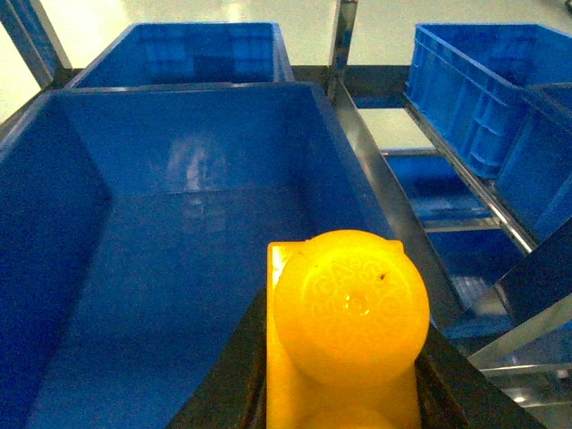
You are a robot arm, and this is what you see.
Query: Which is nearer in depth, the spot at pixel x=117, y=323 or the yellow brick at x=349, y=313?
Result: The yellow brick at x=349, y=313
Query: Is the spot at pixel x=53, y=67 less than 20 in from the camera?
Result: No
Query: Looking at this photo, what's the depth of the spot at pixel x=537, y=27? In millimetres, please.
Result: 832 mm
